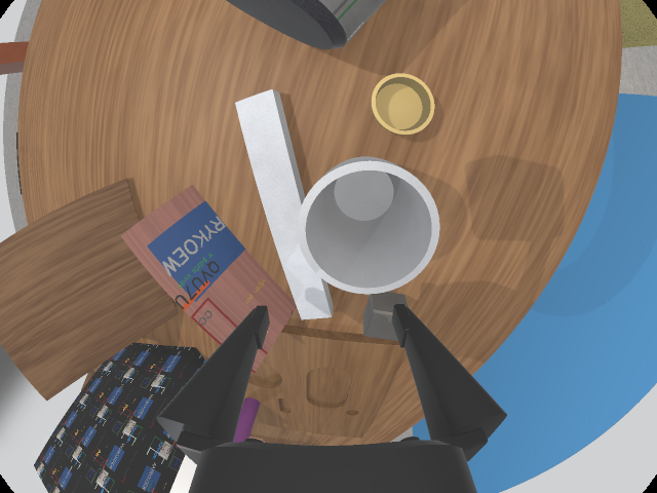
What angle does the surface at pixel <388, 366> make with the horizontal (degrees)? 0
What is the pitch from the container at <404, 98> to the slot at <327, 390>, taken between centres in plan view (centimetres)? 24
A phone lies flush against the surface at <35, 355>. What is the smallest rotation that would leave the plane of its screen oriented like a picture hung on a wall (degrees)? 31
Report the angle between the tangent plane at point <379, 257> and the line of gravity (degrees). 4
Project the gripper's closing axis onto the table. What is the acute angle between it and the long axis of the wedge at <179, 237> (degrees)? 54
